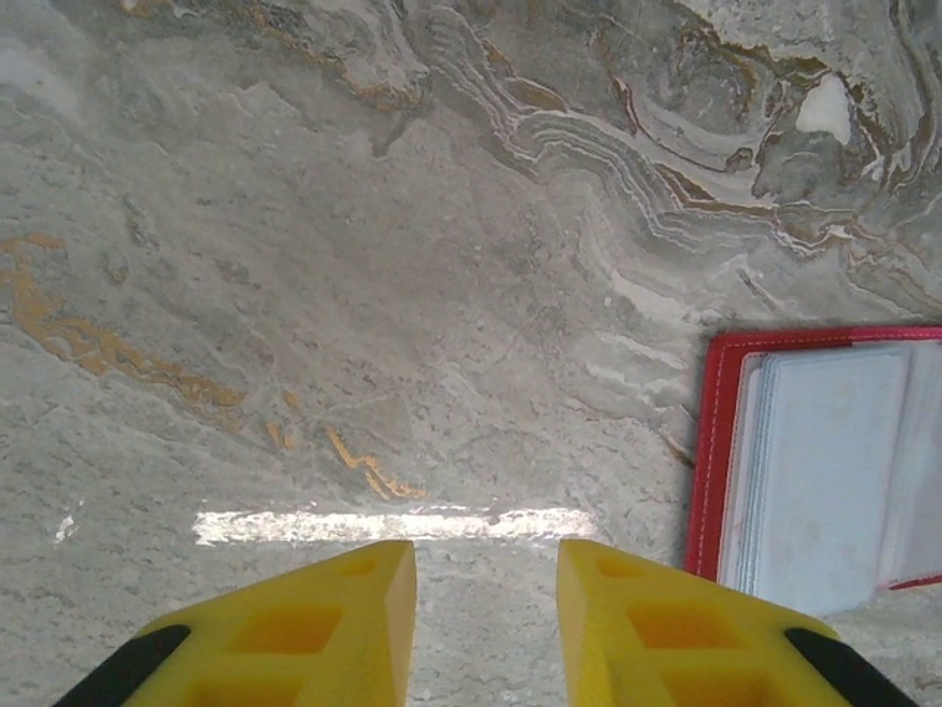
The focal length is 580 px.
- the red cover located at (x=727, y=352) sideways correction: right by 0.072 meters
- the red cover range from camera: 0.172 meters
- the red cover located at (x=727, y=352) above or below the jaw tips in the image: above
